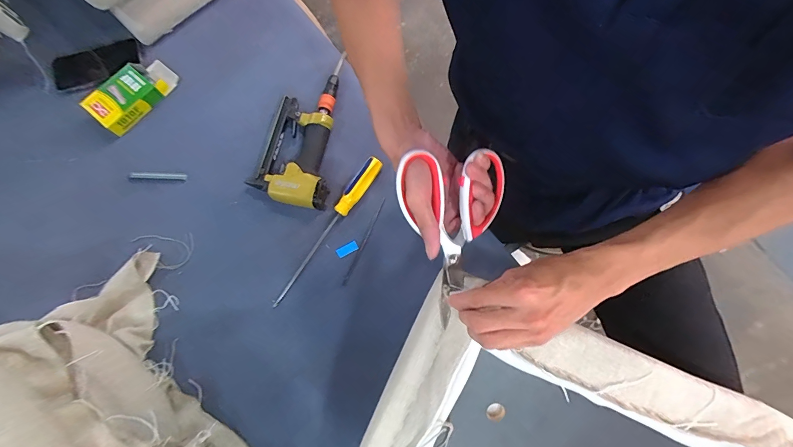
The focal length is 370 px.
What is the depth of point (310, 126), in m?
0.63
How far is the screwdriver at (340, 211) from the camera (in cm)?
61.8
